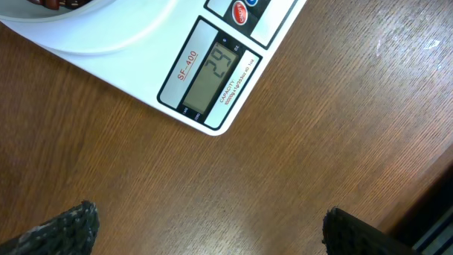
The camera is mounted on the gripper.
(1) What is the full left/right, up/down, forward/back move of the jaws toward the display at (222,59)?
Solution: 0.006 m to the right, 0.043 m up and 0.115 m forward
